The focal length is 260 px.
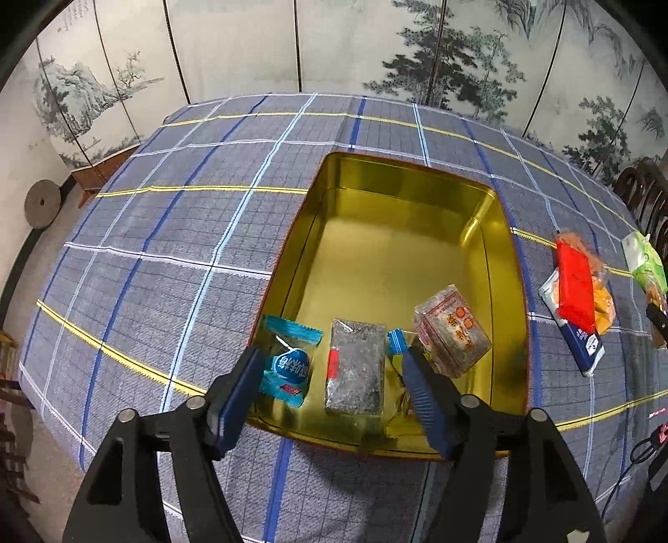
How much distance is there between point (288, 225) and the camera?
24.2 centimetres

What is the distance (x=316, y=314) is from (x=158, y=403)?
6.05 inches

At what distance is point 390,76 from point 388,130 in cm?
61.5

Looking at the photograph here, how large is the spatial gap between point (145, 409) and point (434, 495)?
0.234m

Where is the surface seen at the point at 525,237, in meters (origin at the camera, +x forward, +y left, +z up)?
(0.241, -0.230, 0.056)

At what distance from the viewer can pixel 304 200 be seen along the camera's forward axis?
0.187 m

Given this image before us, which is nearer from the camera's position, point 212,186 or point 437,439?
point 437,439

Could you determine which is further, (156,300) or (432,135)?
(432,135)

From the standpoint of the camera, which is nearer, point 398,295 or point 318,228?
point 398,295

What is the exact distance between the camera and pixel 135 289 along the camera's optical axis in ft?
0.674

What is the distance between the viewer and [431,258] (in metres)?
0.224

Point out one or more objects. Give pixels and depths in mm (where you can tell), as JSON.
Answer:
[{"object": "blue candy packet", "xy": [287, 367], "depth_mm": 148}, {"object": "red packet", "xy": [575, 287]}, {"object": "gold-lined tin", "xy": [418, 183], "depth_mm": 232}, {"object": "blue-white packet", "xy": [585, 346]}, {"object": "grey wrapped bar", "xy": [355, 367], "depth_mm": 150}]

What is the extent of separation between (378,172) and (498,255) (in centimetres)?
13.9

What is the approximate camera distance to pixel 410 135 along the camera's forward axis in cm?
34.0

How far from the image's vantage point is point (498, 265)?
19.5 cm

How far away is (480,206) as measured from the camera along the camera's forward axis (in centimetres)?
22.7

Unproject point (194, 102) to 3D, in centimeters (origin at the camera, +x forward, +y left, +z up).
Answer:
(78.5, 59.8, 78.8)

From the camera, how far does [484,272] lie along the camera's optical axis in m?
0.217
